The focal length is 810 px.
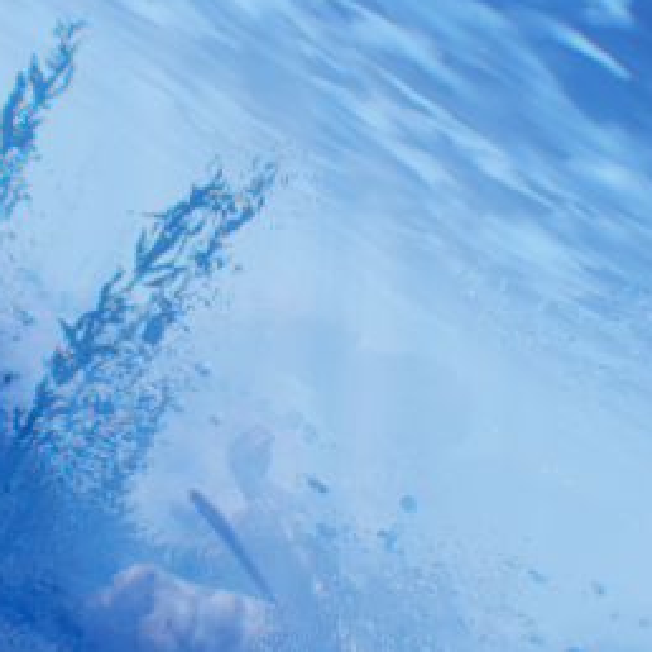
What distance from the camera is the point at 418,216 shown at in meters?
30.4

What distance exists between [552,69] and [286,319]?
26081 mm

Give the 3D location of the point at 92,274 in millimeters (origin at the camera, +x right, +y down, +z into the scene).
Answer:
(-12966, -2568, 45359)

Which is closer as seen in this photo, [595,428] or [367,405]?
[367,405]

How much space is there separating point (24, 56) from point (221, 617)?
45.4 metres

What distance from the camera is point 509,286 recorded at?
32327 mm

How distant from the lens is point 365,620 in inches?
764

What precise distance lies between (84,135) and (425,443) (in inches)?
1745

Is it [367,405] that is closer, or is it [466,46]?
[466,46]

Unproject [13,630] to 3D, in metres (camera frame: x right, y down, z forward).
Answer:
(-5.20, 5.10, 12.81)

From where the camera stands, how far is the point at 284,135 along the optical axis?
3090 centimetres

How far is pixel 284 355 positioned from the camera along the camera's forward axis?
40749mm

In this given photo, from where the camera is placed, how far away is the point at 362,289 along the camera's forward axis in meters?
59.8

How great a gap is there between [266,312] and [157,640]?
29.3 m

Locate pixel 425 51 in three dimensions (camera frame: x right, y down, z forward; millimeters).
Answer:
(2027, -5451, 17481)

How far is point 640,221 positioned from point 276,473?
1911cm

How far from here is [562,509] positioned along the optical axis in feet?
190

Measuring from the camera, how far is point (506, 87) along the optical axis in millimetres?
16788

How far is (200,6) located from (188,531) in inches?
561

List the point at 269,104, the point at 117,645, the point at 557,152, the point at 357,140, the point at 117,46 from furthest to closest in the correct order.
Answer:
the point at 117,46
the point at 269,104
the point at 357,140
the point at 557,152
the point at 117,645

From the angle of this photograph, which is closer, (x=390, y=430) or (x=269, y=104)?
(x=269, y=104)

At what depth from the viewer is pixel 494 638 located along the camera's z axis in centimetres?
3137

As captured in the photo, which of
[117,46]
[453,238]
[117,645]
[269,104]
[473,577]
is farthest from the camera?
[473,577]
